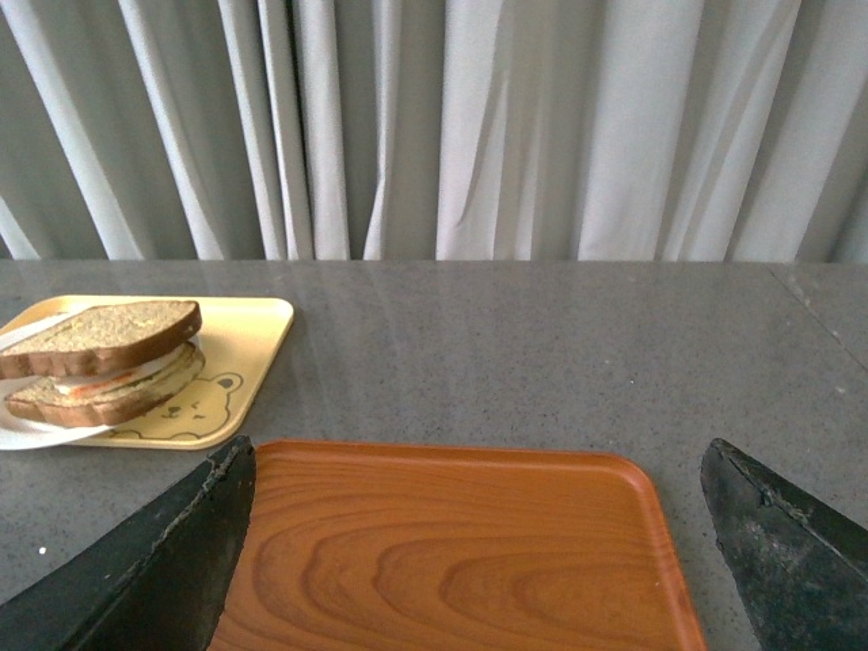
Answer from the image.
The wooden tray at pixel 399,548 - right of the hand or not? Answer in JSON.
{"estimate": false}

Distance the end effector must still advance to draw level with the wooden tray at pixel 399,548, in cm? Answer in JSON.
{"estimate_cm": 15.6}

